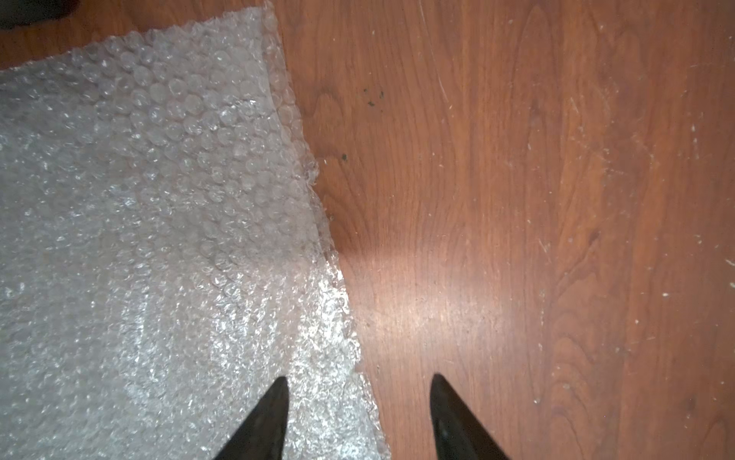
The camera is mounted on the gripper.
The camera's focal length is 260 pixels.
Query: What is the fingertip distance to the bubble wrap near (172, 288)?
Result: 13.3 cm.
